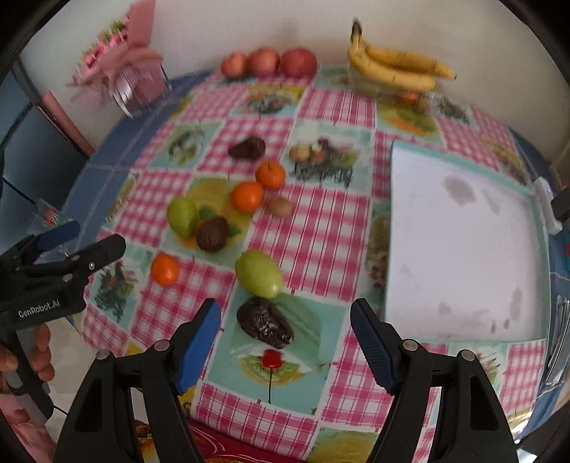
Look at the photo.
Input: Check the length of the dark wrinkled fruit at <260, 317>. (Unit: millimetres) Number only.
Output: 55
